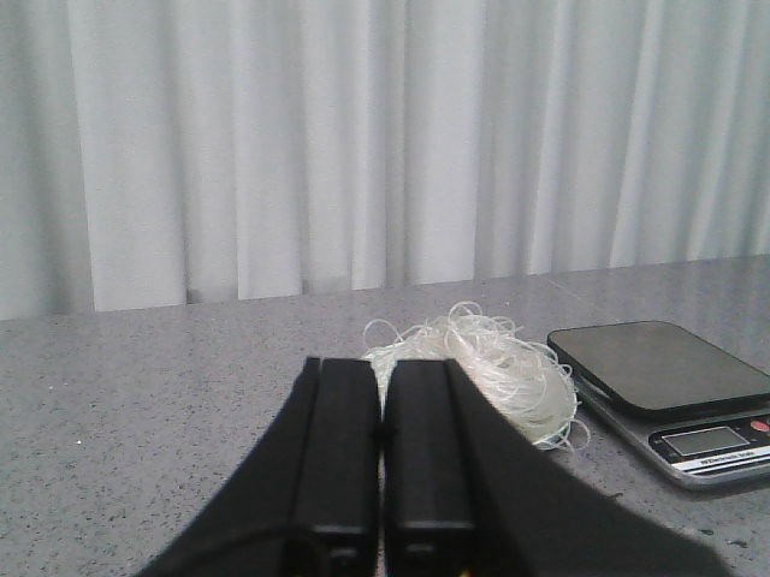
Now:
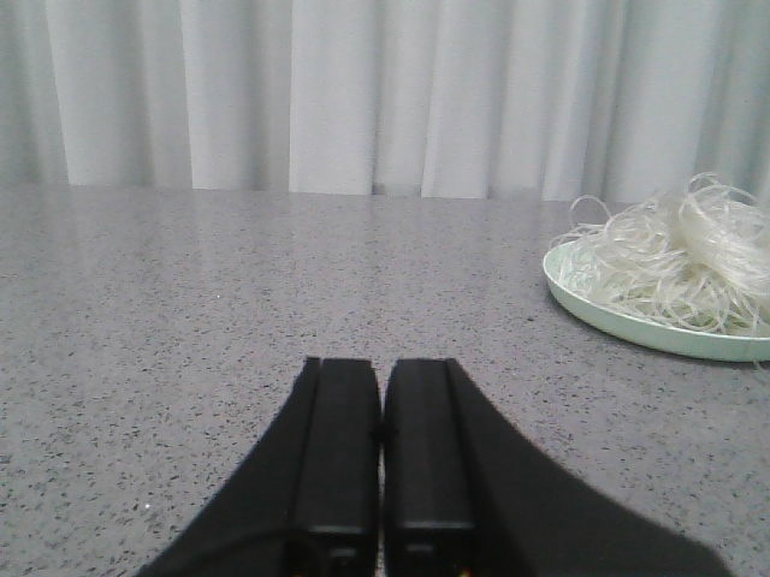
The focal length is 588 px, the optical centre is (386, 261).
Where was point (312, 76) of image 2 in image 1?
[108, 196]
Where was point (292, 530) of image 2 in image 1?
on the gripper
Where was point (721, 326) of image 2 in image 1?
hidden
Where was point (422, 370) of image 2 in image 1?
on the gripper
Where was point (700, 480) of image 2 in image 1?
out of view
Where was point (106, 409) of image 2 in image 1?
out of view
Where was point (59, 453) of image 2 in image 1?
out of view
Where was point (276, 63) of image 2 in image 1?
[67, 182]
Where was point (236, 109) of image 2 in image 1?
[25, 233]
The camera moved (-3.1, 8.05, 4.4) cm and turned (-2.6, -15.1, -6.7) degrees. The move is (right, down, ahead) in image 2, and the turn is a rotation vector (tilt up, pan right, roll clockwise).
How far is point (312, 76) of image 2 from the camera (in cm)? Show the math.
Same point in image 1: (108, 196)
Lens distortion: small
Corrected for the turn = (108, 196) rotated by (2.6, 15.1, 6.7) degrees = (289, 154)
Shift in y = 154 − 76 = 78 px
Pixels from centre = 154 − 261 = -107 px
Depth = (focal length × move down − pixels from centre × move ahead) / shift = (588 × 8.05 − (-107) × 4.4) / 78 = (4733.4 − (-470.8)) / 78 = 5204.2 / 78 = 66.7 cm
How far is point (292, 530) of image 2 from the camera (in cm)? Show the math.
Same point in image 1: it moves with the camera, so can't triangulate
Estimated depth ≈ 6.8 cm
